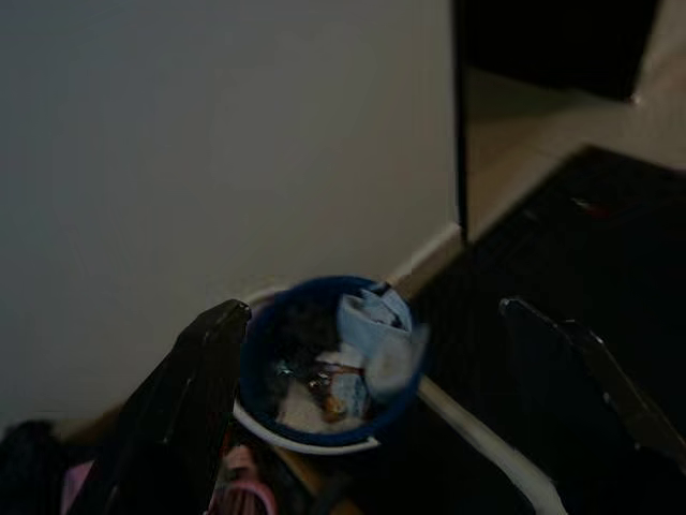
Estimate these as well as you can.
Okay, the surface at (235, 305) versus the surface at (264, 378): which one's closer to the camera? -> the surface at (235, 305)
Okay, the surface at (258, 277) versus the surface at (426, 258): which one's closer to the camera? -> the surface at (258, 277)
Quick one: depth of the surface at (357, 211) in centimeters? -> 83.5 cm
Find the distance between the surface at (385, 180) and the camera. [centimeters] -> 83.9 cm
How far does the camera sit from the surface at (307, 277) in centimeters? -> 84.0 cm
